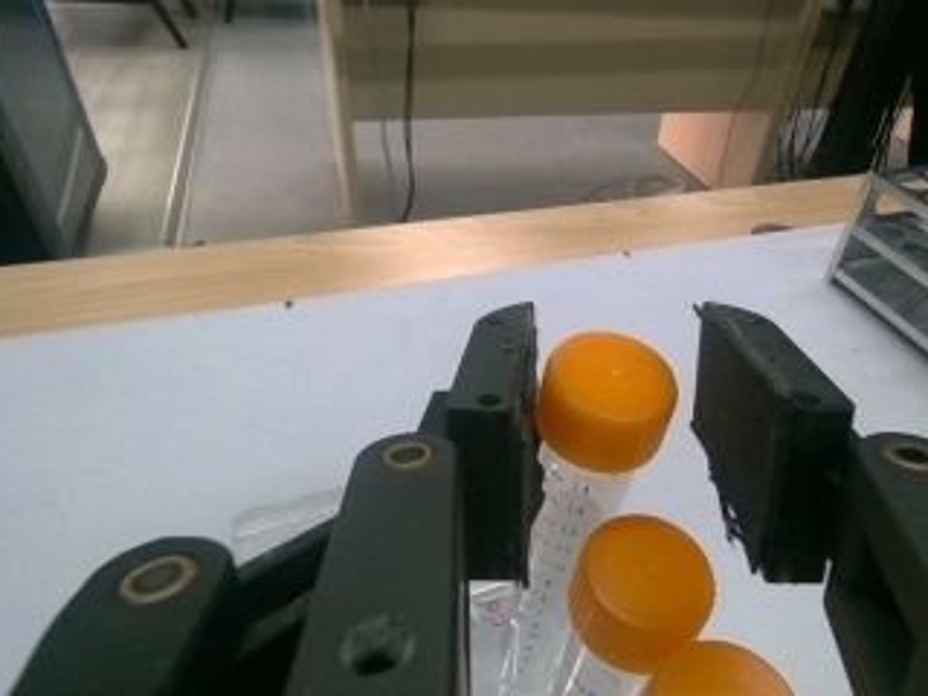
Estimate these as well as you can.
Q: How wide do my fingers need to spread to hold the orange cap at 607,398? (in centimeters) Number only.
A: 2.0
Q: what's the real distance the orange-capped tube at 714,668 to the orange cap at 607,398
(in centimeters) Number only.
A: 3.9
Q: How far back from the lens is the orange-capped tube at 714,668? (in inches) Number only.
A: 3.2
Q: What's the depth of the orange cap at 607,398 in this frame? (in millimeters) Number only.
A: 96
